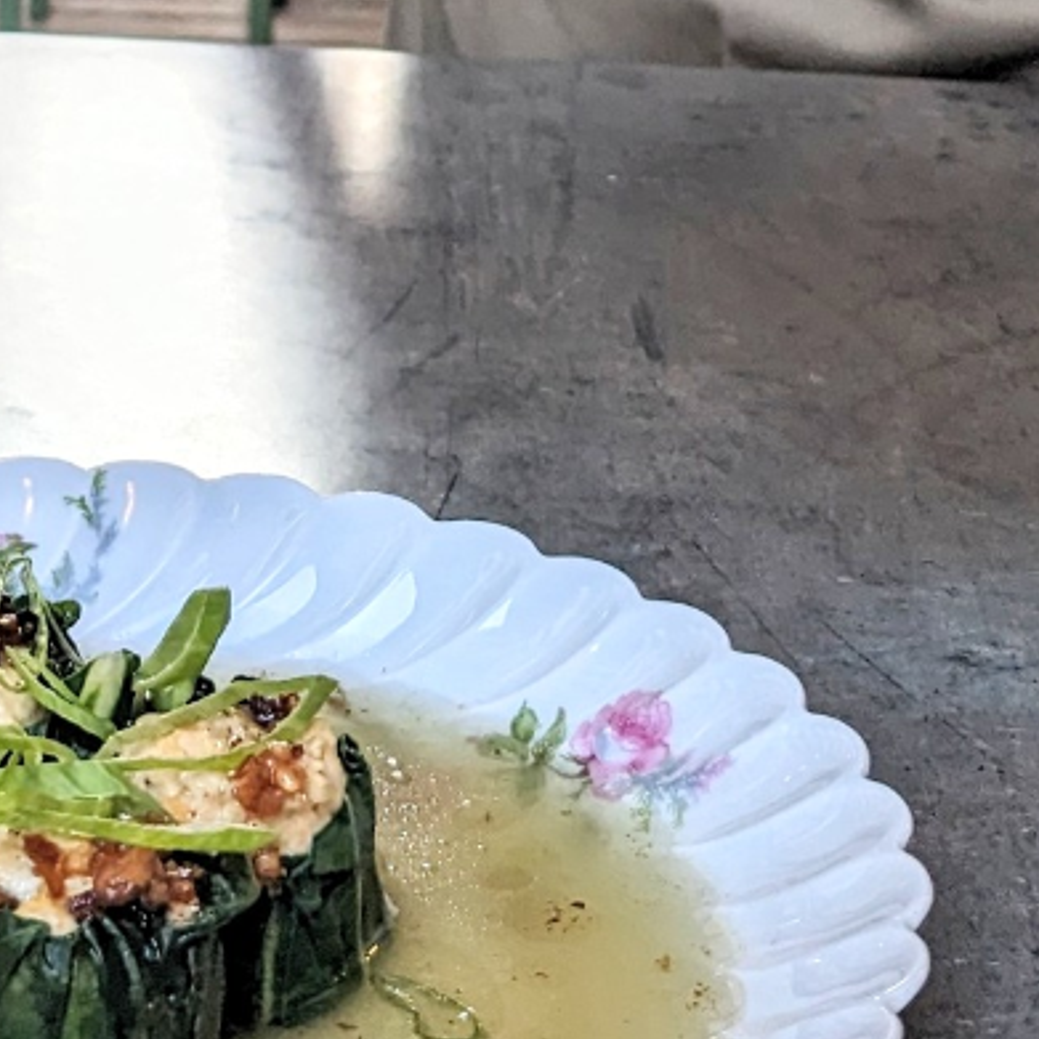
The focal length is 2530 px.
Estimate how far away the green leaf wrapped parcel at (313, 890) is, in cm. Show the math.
Edges: (371, 771), (227, 1023)
Physical span: about 4.7 cm
Apparent span = sqrt((371 - 227)^2 + (1023 - 771)^2) = 290 px
Depth = focal length * physical span / apparent span = 2530 * 4.7 / 290 = 41.0 cm
